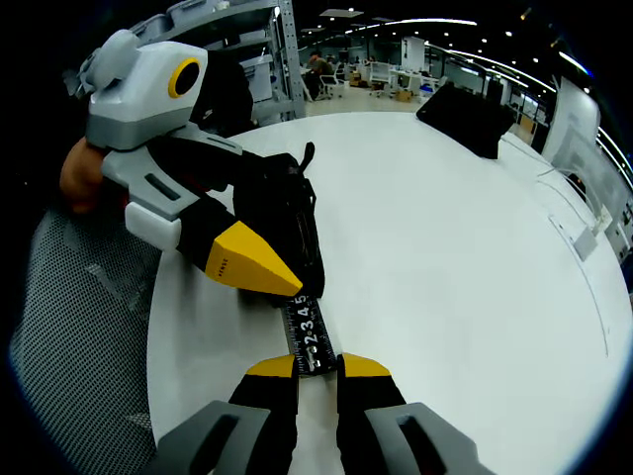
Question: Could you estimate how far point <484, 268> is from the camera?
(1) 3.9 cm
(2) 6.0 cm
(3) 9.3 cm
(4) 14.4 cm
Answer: (4) 14.4 cm

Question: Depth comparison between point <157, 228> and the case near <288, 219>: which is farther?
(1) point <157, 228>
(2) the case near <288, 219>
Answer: (2) the case near <288, 219>

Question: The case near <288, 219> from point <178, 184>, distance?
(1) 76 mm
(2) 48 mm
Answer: (1) 76 mm

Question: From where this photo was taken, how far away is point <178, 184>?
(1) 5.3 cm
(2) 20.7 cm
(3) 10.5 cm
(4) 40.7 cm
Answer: (3) 10.5 cm

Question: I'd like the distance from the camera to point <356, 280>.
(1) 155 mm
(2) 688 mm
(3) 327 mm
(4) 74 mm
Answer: (1) 155 mm

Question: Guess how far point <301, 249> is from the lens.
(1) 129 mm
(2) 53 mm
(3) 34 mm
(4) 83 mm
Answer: (1) 129 mm

